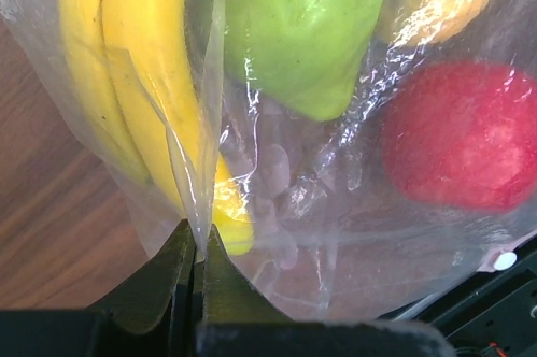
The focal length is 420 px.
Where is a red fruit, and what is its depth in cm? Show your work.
Location: (474, 137)
Edge pixels: (470, 60), (470, 209)
Size in the image = 209 - 60 = 149 px
True size ≈ 7.3 cm
Distance from the camera = focal length · true size / size in the image = 420 · 7.3 / 149 = 20.6 cm
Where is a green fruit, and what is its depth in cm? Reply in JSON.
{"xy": [301, 6], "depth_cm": 15.3}
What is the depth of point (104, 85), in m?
0.140
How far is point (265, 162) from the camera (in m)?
0.213
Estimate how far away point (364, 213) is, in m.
0.243
